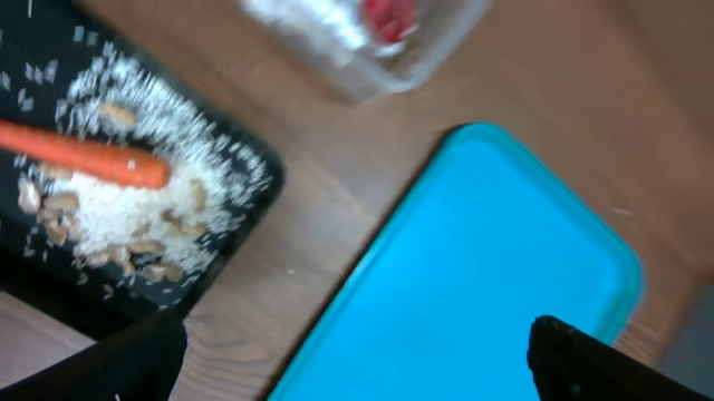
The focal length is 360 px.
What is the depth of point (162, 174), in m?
0.274
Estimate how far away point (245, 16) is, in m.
0.317
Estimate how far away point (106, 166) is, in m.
0.264
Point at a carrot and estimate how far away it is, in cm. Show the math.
Position in the image: (90, 157)
Opposite edges: (80, 171), (86, 141)
Apparent size = sqrt((86 - 80)**2 + (171 - 141)**2) = 31 px
Actual size ~ 2.2 cm
Distance = focal length * actual size / apparent size = 360 * 2.2 / 31 = 25.5 cm
